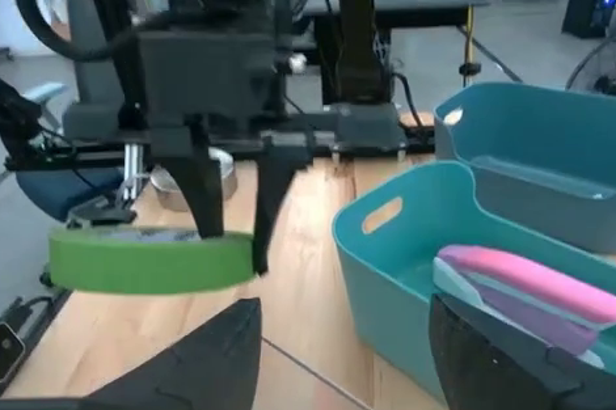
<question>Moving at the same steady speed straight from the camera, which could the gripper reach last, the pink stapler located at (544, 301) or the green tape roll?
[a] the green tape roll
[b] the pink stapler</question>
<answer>b</answer>
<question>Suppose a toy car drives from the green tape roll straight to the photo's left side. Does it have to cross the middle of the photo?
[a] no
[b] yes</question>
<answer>a</answer>
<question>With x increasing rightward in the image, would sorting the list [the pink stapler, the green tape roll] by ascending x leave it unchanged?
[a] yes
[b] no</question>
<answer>b</answer>
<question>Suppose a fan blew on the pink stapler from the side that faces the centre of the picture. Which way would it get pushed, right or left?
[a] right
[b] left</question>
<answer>a</answer>
